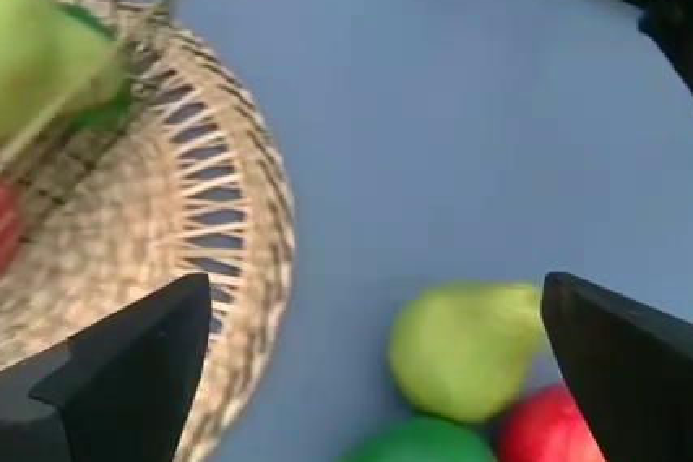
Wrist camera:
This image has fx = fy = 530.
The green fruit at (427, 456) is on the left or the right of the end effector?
Looks like right.

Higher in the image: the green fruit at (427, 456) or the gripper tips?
In the image, the gripper tips appear higher than the green fruit at (427, 456).

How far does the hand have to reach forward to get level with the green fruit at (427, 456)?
94mm more.

